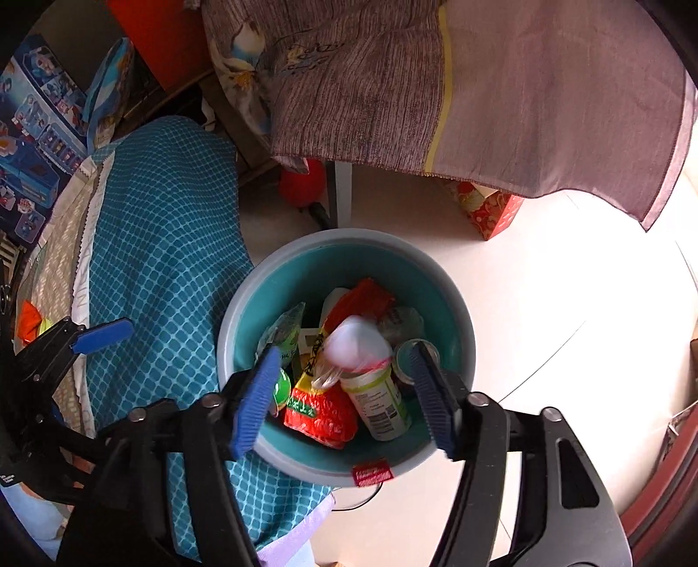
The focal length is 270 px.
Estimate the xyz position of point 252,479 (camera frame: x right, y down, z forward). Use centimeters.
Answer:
(-8.7, 18.5, 18.8)

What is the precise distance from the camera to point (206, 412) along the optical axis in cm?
6.7

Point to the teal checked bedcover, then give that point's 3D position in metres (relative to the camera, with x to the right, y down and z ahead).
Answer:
[166, 244], at (-0.193, -0.039, 0.240)

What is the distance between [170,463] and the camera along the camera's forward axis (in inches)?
5.97

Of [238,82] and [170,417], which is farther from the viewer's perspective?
[238,82]

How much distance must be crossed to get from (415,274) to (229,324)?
0.18 m

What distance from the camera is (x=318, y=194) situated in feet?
2.50

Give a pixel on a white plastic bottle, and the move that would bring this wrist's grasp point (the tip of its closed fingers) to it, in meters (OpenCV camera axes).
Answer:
(380, 401), offset (0.032, 0.082, 0.113)

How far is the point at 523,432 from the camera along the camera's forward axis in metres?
0.06

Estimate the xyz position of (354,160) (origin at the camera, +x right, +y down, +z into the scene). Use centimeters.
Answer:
(1.0, -14.9, 31.0)

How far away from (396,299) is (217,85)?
0.58m

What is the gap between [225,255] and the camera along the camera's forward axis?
332mm

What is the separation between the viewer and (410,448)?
0.619 feet

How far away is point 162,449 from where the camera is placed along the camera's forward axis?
2.19 inches

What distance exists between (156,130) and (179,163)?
112 millimetres

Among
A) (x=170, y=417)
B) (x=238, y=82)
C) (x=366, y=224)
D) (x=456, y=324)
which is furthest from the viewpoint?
(x=366, y=224)

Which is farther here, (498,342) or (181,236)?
(498,342)

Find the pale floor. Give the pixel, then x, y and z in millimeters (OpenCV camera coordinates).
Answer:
[545,305], at (539, 68, 577)

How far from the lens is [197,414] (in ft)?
0.21

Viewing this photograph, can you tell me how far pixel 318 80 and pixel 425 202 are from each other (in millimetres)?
531
